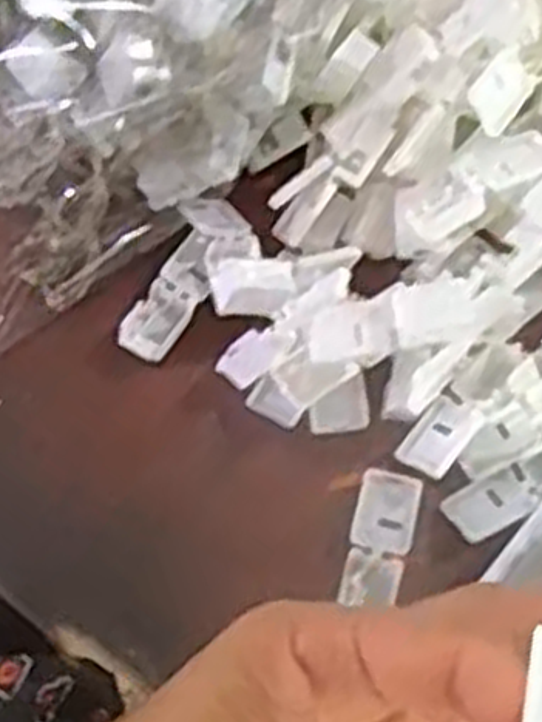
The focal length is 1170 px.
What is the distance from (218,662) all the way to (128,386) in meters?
0.176

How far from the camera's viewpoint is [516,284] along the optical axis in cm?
42.0

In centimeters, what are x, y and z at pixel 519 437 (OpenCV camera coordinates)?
(8.4, 2.6, 40.1)

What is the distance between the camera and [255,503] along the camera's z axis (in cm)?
40.2

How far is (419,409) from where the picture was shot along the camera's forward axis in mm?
401

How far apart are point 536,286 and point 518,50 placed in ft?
0.276

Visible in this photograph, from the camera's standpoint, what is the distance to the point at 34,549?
0.397m

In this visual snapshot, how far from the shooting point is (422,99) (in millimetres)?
420

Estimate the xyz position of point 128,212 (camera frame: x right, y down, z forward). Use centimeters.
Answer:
(-5.3, -5.6, 43.2)

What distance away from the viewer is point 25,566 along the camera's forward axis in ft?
1.295

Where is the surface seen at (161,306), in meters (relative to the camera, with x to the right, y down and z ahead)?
(-0.040, -0.020, 0.425)

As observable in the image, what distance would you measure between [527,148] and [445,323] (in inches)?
3.07

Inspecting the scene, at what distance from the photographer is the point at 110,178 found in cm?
42.9

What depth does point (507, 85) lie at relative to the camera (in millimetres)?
408

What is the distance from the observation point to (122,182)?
43.2cm

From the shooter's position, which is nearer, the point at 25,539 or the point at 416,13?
the point at 25,539

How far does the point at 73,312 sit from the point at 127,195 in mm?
49

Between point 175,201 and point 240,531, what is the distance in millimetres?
126

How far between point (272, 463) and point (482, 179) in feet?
0.409
